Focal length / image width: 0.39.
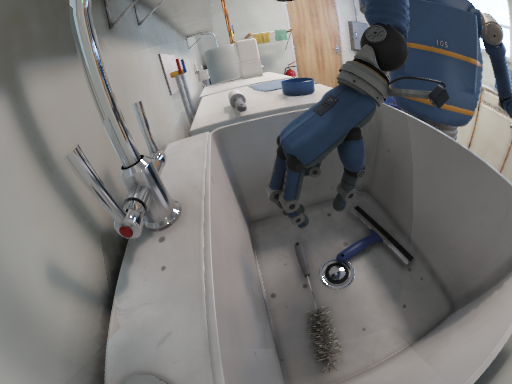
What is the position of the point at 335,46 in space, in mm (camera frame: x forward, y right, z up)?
(2319, 1208, 2211)

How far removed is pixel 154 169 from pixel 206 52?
7.315ft

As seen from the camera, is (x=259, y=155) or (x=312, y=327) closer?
(x=312, y=327)

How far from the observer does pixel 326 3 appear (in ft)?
6.141

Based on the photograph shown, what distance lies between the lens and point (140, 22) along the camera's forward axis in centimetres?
33.5

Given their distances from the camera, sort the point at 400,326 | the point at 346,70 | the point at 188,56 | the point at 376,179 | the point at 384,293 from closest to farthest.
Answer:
the point at 346,70 → the point at 400,326 → the point at 384,293 → the point at 376,179 → the point at 188,56

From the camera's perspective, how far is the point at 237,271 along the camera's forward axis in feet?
0.871

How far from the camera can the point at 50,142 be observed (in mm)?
120

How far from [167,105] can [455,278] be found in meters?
0.928

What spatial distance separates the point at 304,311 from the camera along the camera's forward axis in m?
0.383

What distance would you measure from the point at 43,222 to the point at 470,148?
9.835 ft

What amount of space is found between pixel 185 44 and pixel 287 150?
1399 millimetres

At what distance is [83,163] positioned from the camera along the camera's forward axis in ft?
0.337

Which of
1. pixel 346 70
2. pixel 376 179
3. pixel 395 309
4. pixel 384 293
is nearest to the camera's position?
pixel 346 70

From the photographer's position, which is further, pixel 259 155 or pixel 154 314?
pixel 259 155

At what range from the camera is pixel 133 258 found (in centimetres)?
18.8

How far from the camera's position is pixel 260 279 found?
467 mm

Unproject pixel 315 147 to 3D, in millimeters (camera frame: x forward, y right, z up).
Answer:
(255, 79, 59)

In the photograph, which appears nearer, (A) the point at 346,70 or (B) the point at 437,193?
(A) the point at 346,70

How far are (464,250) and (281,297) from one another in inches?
17.48

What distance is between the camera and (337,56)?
2.422 meters

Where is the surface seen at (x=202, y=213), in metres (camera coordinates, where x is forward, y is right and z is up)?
(0.229, -0.063, -0.025)

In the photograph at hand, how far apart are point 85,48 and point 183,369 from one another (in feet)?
0.898
